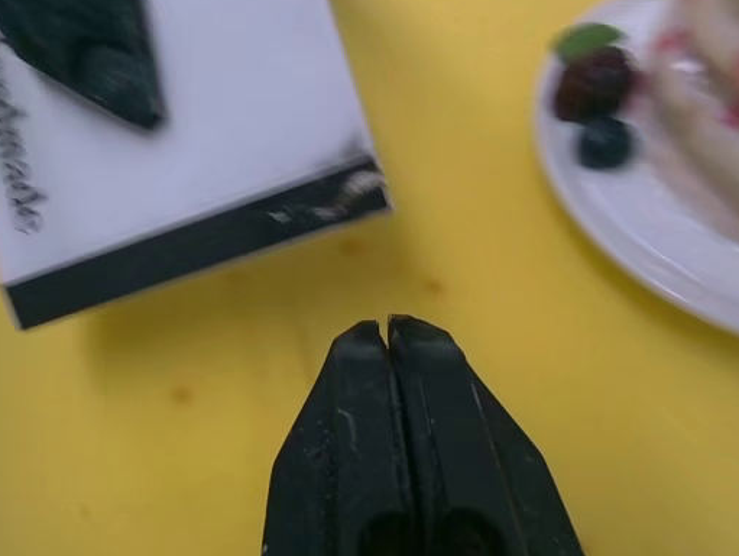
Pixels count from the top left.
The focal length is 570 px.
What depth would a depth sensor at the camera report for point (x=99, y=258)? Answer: 116 millimetres
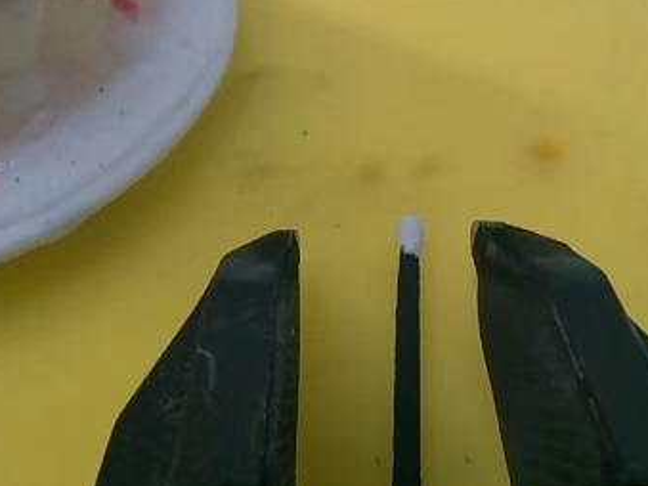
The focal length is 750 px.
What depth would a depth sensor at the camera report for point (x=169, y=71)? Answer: 117 millimetres
